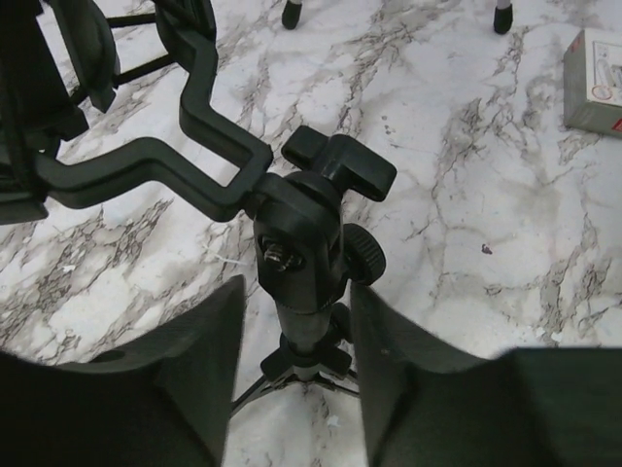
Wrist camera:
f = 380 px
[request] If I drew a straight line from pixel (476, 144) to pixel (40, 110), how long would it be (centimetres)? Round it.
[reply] 34
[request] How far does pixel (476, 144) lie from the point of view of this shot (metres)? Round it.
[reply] 0.35
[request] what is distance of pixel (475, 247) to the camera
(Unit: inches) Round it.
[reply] 12
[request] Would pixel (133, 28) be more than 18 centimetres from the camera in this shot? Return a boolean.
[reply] True
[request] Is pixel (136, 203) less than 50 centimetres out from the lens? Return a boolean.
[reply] True
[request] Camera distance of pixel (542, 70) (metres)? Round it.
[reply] 0.40
